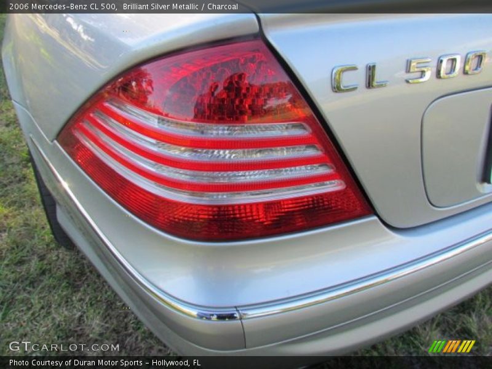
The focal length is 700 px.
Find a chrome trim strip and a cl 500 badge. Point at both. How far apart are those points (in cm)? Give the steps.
Chrome trim strip: at (135, 273), depth: about 97.6 cm
Cl 500 badge: at (414, 66), depth: about 92.5 cm
Difference in the image plane: about 47.2 cm
Depth difference = 97.6 - 92.5 = 5.1 cm
Straight-line distance = sqrt(difference in the image plane^2 + depth difference^2) = sqrt(47.2^2 + 5.1^2) = 47.5 cm
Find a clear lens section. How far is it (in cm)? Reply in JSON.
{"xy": [211, 195], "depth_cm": 91.2}
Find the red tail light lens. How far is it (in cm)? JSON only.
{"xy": [213, 146], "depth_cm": 89.3}
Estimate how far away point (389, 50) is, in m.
0.911
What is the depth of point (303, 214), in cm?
94.4
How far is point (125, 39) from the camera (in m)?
0.923
